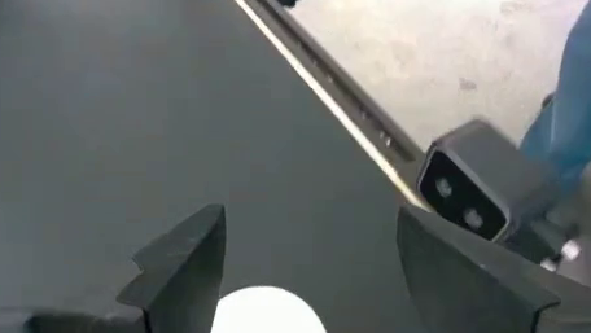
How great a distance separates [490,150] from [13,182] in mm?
268

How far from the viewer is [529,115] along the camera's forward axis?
1.149 metres

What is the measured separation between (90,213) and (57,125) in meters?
0.079

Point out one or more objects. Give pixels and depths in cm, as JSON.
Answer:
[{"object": "white cap", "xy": [267, 328], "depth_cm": 13.2}]

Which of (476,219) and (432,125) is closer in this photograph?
(476,219)

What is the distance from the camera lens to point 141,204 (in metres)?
0.237

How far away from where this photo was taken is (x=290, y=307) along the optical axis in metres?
0.134

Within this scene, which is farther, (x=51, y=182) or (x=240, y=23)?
(x=240, y=23)

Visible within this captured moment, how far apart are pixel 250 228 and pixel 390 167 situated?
8.3 centimetres

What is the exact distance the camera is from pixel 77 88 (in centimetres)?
29.1

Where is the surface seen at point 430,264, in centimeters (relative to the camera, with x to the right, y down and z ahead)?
(2.8, 2.0, 8.9)

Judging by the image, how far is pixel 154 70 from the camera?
11.51 inches

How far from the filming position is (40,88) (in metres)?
0.294

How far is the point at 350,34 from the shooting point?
1368 millimetres

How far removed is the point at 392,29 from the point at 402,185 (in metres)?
1.249

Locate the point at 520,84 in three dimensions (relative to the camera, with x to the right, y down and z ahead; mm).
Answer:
(633, -231, 1202)

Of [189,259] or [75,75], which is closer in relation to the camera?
[189,259]

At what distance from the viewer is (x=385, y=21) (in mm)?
1382
